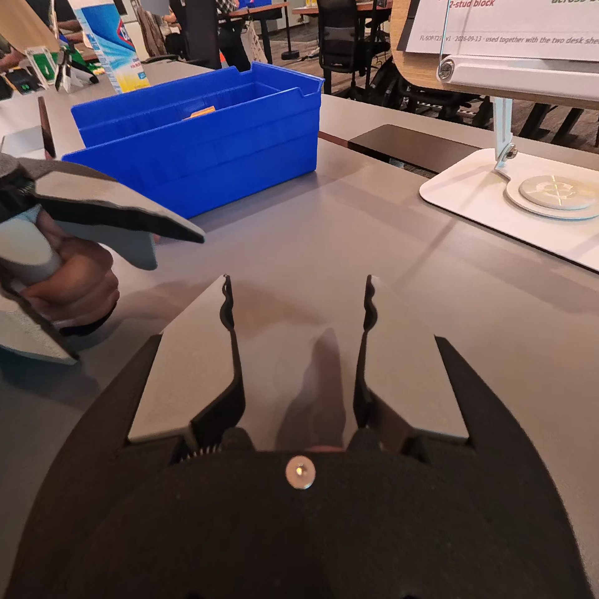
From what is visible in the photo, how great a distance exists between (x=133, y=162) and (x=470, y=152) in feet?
1.394

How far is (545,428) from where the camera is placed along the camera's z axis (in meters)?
0.144

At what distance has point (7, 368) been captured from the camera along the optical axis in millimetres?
210

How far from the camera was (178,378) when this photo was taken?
73 mm

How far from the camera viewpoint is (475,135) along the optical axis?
1.258ft

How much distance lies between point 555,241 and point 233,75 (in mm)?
489

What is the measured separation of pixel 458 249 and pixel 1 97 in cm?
255.4

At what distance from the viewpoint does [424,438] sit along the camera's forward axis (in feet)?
0.196

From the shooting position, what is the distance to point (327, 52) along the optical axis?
237.9 cm

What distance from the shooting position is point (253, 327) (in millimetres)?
210

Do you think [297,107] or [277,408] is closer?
[277,408]

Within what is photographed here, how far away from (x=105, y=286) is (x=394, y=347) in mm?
206

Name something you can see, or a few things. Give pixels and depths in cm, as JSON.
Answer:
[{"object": "blue bin", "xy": [227, 162], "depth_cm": 29.6}, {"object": "blue-and-white canister", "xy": [111, 45], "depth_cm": 56.0}, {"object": "printed sheet", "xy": [518, 29], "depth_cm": 16.2}]

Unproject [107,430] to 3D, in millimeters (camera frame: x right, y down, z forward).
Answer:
(-46, 32, 60)

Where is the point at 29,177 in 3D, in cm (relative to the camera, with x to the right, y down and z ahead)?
(-15.6, -7.0, 14.5)

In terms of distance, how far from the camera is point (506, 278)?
0.213 meters

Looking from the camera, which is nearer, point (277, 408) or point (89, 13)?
point (277, 408)

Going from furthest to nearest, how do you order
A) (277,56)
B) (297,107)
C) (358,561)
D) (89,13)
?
(277,56) → (89,13) → (297,107) → (358,561)
